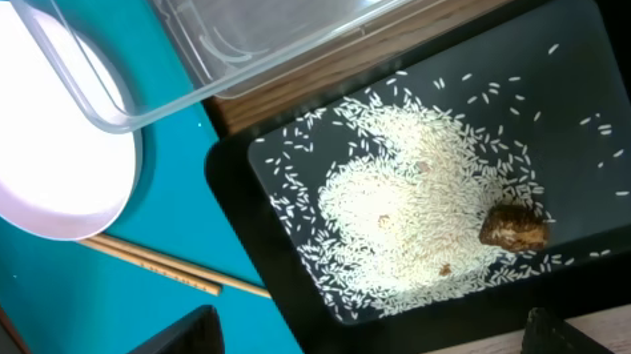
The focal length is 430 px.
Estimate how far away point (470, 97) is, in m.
0.271
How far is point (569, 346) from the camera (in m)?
0.074
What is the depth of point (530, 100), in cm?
26.4
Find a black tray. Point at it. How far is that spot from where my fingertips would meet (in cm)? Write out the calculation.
Where the fingertips would meet: at (369, 331), depth ≈ 9.5 cm
Black tray: at (585, 13), depth ≈ 24.3 cm
Ahead = object depth - fingertip depth = 24.3 - 9.5 = 14.8 cm
Right of the fingertips ≈ 12.2 cm
Down from the fingertips ≈ -12.5 cm
Distance = √(ahead² + right² + down²) = √(14.8² + 12.2² + (-12.5)²) = 22.9 cm
